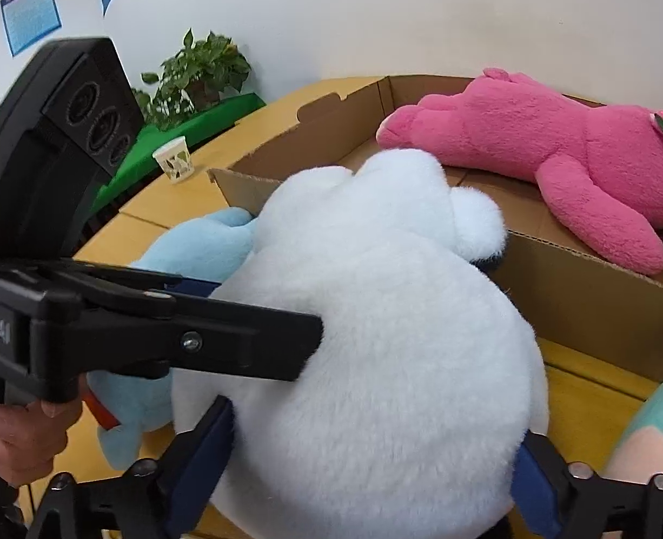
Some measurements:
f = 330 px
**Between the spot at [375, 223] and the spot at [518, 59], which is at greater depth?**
Looks like the spot at [518, 59].

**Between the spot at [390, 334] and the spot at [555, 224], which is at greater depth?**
Looks like the spot at [555, 224].

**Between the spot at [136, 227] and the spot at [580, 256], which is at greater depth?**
Looks like the spot at [136, 227].

